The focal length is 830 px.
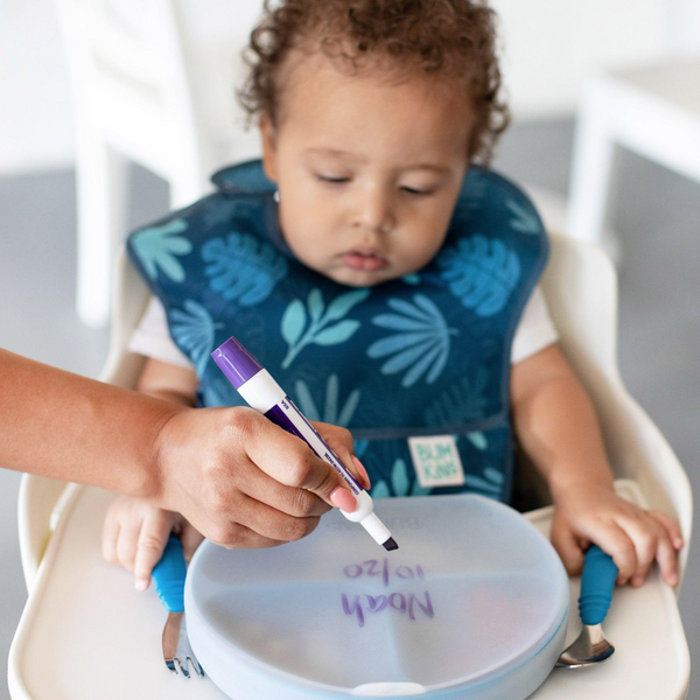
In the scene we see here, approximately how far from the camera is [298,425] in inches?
21.5

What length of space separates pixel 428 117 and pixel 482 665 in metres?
0.54

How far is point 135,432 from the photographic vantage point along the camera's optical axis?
558 mm

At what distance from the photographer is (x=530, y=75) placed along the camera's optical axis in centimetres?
317

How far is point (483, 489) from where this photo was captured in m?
0.89

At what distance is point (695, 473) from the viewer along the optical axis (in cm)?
156

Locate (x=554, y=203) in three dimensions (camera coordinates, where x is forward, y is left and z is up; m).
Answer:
(2.47, -0.61, 0.43)

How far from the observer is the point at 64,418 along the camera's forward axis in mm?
552

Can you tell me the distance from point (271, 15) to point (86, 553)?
658 mm

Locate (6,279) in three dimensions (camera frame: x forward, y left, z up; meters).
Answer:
(2.10, 0.87, 0.18)

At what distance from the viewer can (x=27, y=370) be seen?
56 centimetres

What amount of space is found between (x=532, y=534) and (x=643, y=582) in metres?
0.10

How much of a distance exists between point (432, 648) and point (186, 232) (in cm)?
58

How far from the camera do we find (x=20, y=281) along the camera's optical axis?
210 cm

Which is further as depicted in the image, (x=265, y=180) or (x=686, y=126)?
(x=686, y=126)

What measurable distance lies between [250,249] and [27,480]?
0.37m

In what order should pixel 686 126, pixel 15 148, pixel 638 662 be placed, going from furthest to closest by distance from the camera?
pixel 15 148 > pixel 686 126 > pixel 638 662

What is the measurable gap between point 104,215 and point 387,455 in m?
1.24

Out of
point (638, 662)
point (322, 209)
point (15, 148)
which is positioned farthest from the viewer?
point (15, 148)

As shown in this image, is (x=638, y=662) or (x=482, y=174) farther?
(x=482, y=174)

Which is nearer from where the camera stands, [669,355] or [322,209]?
[322,209]

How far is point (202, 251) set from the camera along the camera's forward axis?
37.6 inches

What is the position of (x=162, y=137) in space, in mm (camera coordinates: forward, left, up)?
(1628, 365, 415)
